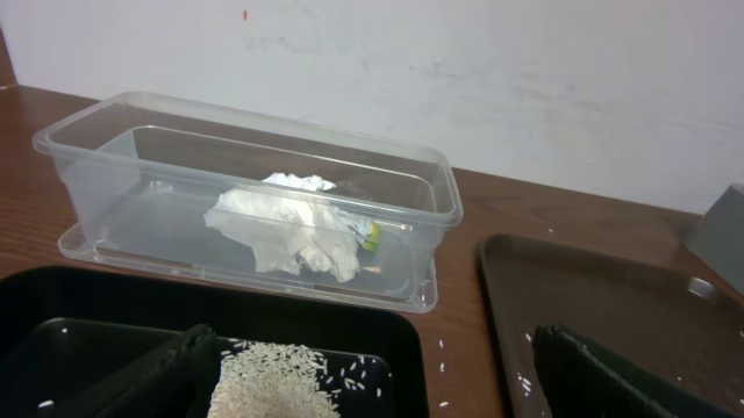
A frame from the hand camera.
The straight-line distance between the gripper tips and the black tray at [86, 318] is 26.9 cm.
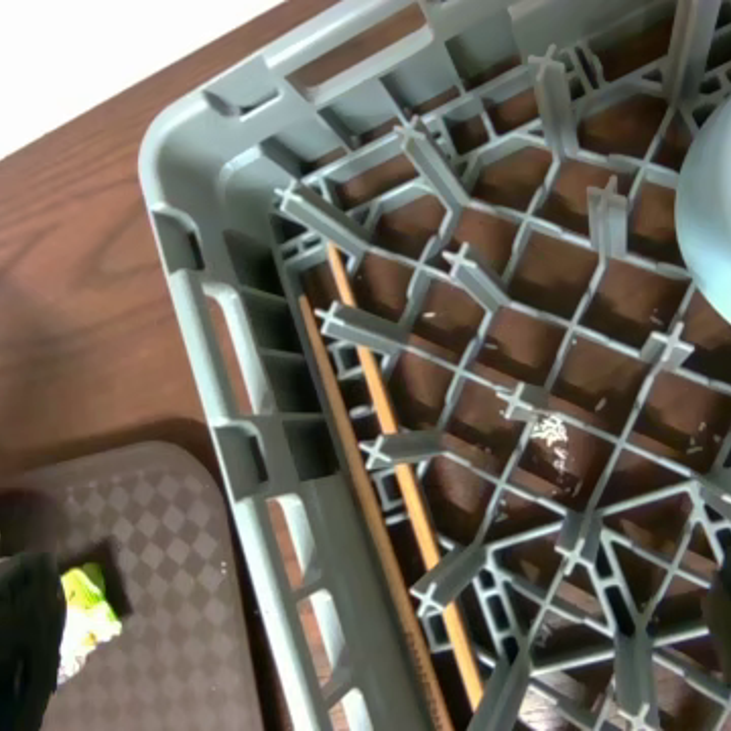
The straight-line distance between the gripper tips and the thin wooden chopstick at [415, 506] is 20.8 cm.
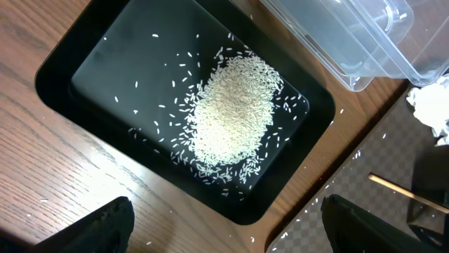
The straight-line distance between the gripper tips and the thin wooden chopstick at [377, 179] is 34.3 cm.
